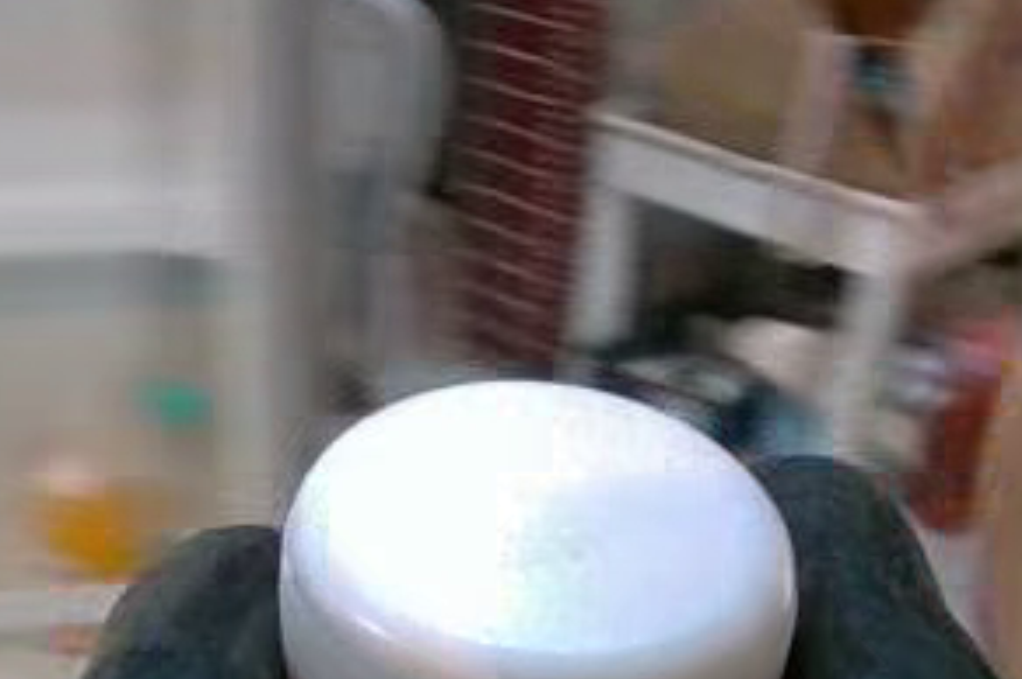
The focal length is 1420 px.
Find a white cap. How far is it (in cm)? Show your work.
Position in the image: (537, 600)
Endpoints: (288, 656), (785, 656)
Apparent span = 785 - 288 = 497 px
Actual span: about 2.6 cm
Depth = focal length * actual span / apparent span = 1420 * 2.6 / 497 = 7.4 cm
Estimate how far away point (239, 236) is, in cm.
78.9
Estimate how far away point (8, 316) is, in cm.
83.6
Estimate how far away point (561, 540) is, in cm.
7.6
